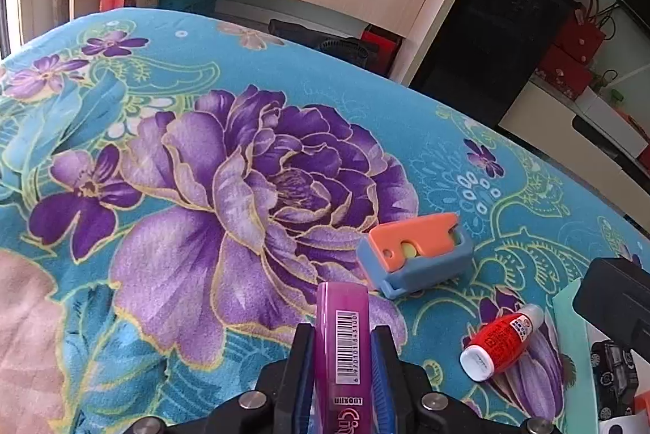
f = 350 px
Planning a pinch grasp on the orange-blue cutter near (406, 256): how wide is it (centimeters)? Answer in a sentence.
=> In reality, the orange-blue cutter near (406, 256) is 3.9 centimeters wide.
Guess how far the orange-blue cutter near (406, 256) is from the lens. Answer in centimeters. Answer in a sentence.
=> From the lens, the orange-blue cutter near (406, 256) is about 18.2 centimeters away.
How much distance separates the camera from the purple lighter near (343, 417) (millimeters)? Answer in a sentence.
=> From the viewpoint of this photo, the purple lighter near (343, 417) is 99 millimeters away.
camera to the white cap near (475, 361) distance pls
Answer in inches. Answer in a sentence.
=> Along the camera's viewing axis, the white cap near (475, 361) is 6.5 inches out.
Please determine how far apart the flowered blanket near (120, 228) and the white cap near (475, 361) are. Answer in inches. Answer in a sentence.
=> In the real scene, the flowered blanket near (120, 228) and the white cap near (475, 361) are separated by 7.7 inches, point to point.
